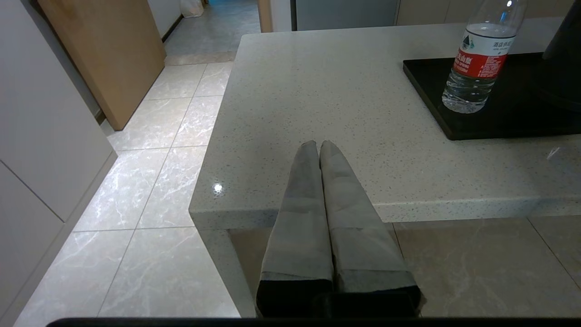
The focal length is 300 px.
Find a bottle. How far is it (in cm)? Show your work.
Pixel: (495, 22)
Endpoints: (461, 42), (503, 61)
Span in the image = sqrt((503 - 461)^2 + (61 - 42)^2) = 46 px
Real span ≈ 6.5 cm
Depth = focal length * real span / span in the image = 300 * 6.5 / 46 = 42.4 cm
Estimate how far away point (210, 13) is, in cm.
402.5
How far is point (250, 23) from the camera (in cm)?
359.9
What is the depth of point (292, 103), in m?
0.539
